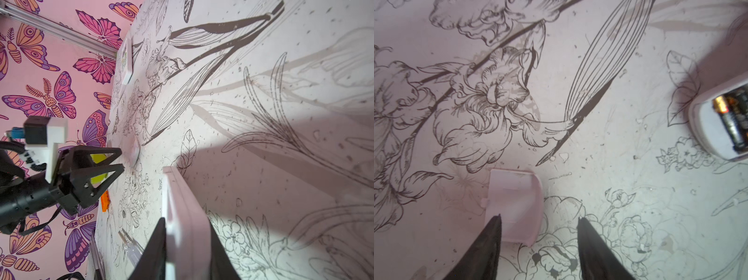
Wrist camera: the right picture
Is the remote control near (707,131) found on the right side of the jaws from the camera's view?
Yes
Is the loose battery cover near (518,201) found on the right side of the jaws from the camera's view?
No
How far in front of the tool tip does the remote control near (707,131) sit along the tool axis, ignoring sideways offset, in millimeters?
47 mm
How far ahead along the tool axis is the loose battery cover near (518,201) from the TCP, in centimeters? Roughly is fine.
3 cm
